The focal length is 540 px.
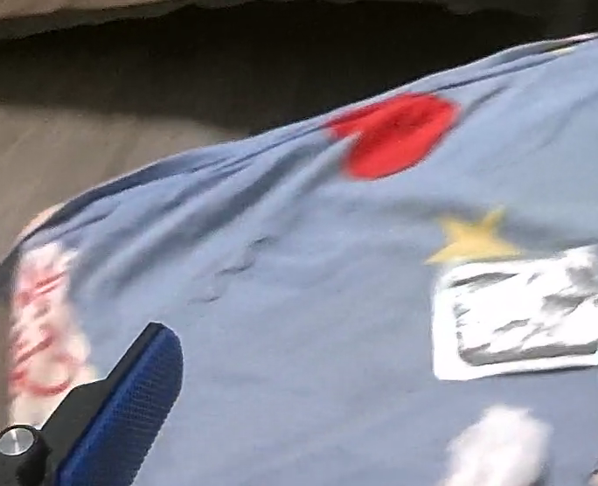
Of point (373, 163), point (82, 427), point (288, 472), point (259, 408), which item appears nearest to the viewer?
point (82, 427)

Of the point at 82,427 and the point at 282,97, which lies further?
the point at 282,97

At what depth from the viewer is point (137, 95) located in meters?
0.85

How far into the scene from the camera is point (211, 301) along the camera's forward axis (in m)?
0.33

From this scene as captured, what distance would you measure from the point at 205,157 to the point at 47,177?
54.5 cm

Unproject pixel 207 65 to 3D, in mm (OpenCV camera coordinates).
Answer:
(-158, -286, 849)

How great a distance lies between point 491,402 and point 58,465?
0.23 metres

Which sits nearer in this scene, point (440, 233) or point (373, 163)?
point (440, 233)

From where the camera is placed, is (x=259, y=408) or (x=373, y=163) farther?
(x=373, y=163)

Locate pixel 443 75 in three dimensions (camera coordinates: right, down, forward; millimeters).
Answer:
(107, -125, 379)

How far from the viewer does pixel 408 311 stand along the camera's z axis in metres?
0.29

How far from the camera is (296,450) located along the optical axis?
0.27m

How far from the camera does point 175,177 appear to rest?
372mm

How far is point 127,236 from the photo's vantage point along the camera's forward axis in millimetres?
353

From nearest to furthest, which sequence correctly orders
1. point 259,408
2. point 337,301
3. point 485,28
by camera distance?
point 259,408
point 337,301
point 485,28

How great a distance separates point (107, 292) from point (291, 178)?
0.471ft

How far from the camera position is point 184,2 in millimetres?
704

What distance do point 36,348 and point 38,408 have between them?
0.04m

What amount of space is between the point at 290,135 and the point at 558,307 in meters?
0.21

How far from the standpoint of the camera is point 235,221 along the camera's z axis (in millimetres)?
348

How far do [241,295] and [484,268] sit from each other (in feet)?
0.47

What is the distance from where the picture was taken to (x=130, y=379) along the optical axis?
0.324ft

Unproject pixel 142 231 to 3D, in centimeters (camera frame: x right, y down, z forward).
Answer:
(-10.6, -0.6, 35.3)
